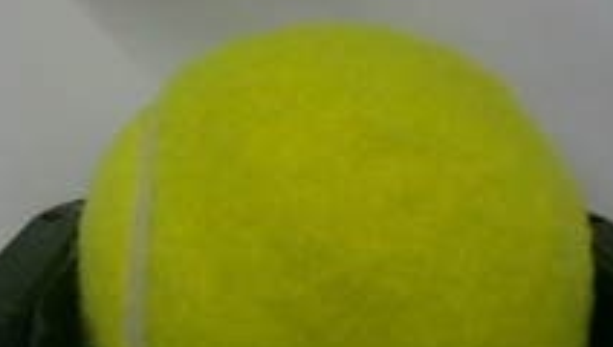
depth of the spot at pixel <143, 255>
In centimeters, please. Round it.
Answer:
It's 6 cm away.
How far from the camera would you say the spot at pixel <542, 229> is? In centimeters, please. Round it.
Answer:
Roughly 7 cm from the viewpoint.
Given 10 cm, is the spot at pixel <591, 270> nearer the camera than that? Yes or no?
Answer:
Yes.
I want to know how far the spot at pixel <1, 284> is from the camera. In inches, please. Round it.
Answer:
It's roughly 3 in from the lens.
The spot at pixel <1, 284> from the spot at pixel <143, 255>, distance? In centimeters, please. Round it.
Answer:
~2 cm
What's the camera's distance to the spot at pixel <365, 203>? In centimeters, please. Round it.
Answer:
Approximately 6 cm.
